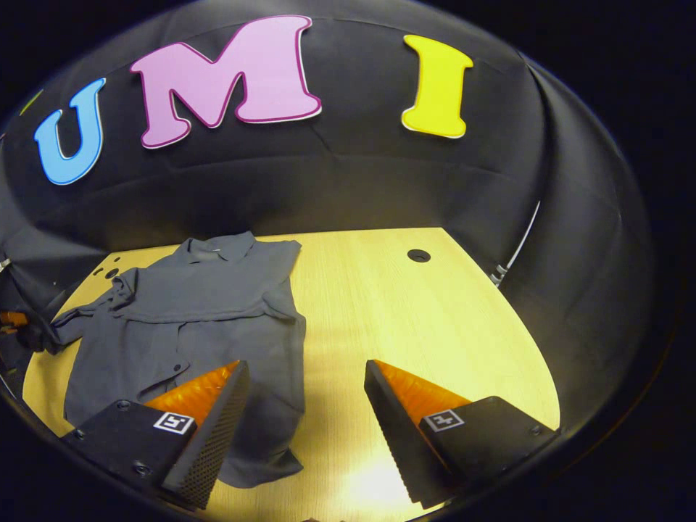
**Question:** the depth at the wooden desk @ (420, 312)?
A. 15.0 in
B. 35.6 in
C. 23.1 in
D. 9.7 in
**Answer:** A

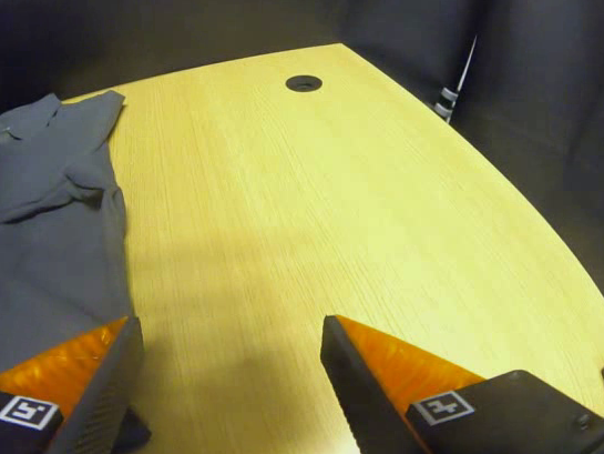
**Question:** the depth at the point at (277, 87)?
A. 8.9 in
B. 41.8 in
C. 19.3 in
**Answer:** C

